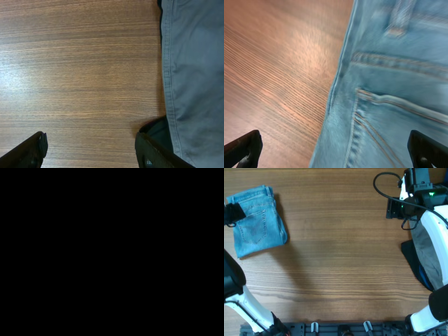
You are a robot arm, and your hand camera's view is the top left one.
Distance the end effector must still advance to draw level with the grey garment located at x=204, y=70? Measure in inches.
Roughly 7.0 inches
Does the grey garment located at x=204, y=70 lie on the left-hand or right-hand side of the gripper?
Right
